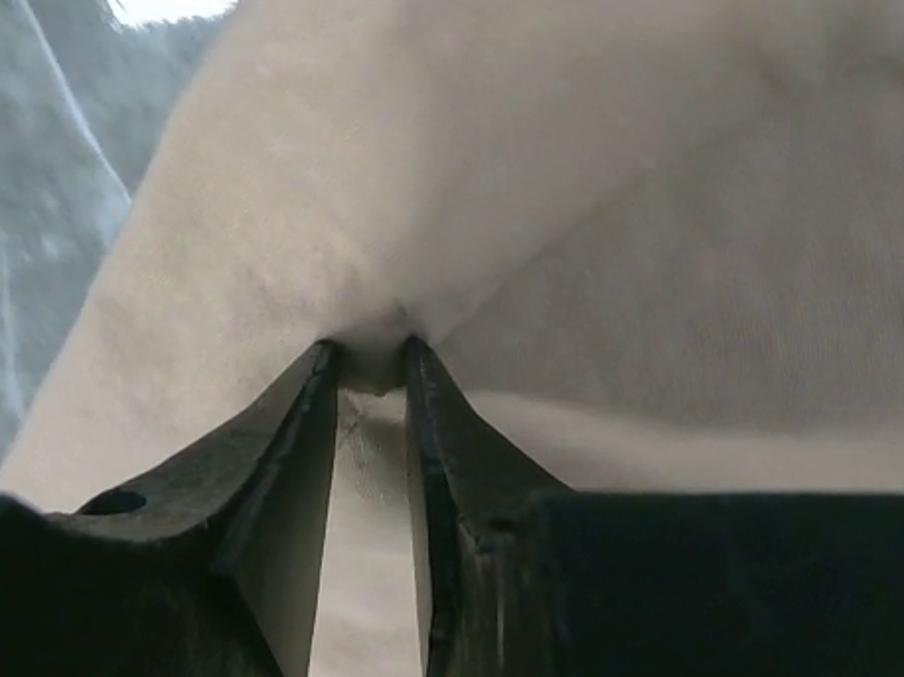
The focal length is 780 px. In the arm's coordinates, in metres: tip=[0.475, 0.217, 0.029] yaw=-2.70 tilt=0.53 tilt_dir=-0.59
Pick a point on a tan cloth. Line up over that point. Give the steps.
Tan cloth: pixel (602, 91)
Going straight down, the gripper lands at: (375, 351)
Error right in the image ≈ 0.038 m
Error up in the image ≈ 0.053 m
Image right, in the arm's axes = (cos(yaw), sin(yaw)) = (cos(-2.70), sin(-2.70)) = (-0.904, -0.427)
Image up, in the arm's axes = (-sin(yaw), cos(yaw)) = (0.427, -0.904)
Move = error right × image right + error up × image up = 0.038 × (-0.904, -0.427) + 0.053 × (0.427, -0.904) = (-0.012, -0.064) m
Target = tip + move = (0.475, 0.217) + (-0.012, -0.064) = (0.463, 0.153) m
Length of the move = √((-0.012)² + (-0.064)²) = 0.065 m
Lined up before moving (within 0.02 m)? 0.065 ≥ 0.02, so no
